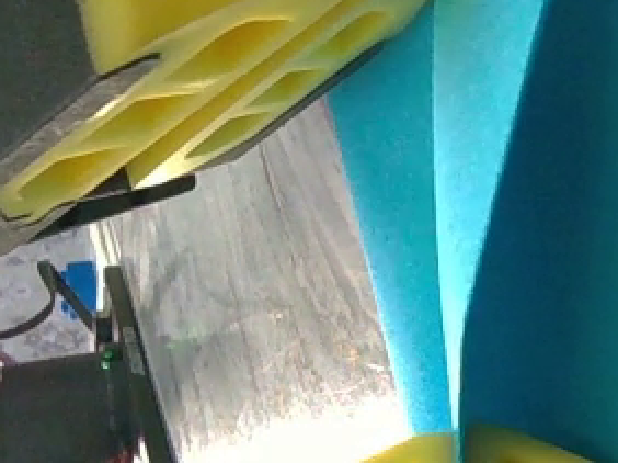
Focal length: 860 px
the surface at [456, 284]–the surface at [520, 213] distance: 1.3 cm
the surface at [285, 27] or the surface at [154, 323] nearer camera: The surface at [285, 27]
the surface at [143, 178] / the surface at [154, 323] distance: 31.6 cm
depth at the surface at [520, 213]: 9.3 cm
Euclidean distance the surface at [130, 150] to the surface at [285, 27]: 2.4 cm
viewer distance to the surface at [143, 178]: 11.7 cm
farther target (the surface at [456, 284], the surface at [176, 246]): The surface at [176, 246]
